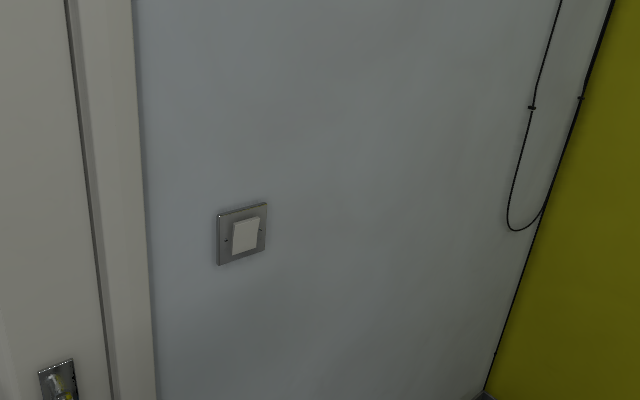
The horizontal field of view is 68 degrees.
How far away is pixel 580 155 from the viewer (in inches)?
57.91

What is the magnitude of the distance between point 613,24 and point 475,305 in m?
0.909

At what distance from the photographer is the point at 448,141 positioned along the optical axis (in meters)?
1.028

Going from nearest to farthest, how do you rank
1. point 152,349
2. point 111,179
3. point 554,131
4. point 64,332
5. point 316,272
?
point 111,179 → point 64,332 → point 152,349 → point 316,272 → point 554,131

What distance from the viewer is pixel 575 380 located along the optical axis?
164.0cm

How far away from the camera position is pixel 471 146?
1.104m

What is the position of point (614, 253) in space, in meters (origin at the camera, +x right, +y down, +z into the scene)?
(0.902, 0.164, 1.458)

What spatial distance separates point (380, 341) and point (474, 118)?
1.898 ft

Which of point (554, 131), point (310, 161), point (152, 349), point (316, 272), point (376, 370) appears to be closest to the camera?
point (152, 349)

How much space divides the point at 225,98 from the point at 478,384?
1.697 m

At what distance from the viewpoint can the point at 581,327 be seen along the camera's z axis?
158.4 centimetres

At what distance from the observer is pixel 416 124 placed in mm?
926

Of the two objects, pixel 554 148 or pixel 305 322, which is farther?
pixel 554 148

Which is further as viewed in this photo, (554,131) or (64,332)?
(554,131)

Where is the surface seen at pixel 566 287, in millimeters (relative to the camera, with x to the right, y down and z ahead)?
(825, 293, 1593)

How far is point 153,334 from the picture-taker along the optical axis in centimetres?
69.2

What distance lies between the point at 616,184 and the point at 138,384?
1388 mm

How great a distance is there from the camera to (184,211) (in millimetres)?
646

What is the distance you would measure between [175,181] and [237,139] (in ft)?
0.337

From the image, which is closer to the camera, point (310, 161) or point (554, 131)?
point (310, 161)

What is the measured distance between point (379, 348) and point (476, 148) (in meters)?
0.544

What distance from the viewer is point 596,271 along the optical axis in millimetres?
1509

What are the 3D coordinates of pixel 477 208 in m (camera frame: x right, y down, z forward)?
(0.415, 0.022, 1.254)
